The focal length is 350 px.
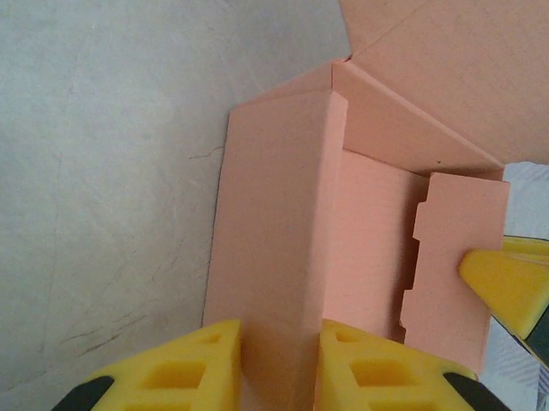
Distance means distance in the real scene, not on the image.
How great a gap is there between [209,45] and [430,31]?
0.197ft

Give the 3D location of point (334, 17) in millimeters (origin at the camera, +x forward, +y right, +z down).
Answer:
(139, 24, -75)

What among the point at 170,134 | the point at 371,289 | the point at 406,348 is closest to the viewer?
the point at 406,348

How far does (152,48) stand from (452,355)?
0.596 feet

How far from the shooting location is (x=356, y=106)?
0.103m

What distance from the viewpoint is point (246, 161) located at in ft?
0.320

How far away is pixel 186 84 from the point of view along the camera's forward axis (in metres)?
0.098

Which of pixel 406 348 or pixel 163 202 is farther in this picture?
pixel 163 202

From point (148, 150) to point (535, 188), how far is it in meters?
0.468

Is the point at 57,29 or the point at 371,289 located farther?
the point at 371,289

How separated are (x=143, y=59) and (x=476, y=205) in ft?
0.535

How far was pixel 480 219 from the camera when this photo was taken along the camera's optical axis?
17.4 centimetres

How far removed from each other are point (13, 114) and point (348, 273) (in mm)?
130

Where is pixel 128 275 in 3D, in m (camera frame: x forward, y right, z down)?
(0.092, -0.038, 0.018)

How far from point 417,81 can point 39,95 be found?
0.090 meters

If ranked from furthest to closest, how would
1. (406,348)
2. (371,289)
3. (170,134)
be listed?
(371,289)
(170,134)
(406,348)

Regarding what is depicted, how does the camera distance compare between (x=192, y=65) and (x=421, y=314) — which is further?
(x=421, y=314)

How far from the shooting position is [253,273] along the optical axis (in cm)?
9.1

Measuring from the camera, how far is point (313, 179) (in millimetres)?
80

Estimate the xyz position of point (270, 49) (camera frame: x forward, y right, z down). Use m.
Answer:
(0.118, -0.001, -0.053)

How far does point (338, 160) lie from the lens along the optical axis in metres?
0.083

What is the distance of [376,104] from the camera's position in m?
0.102

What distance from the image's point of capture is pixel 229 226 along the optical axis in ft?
0.329
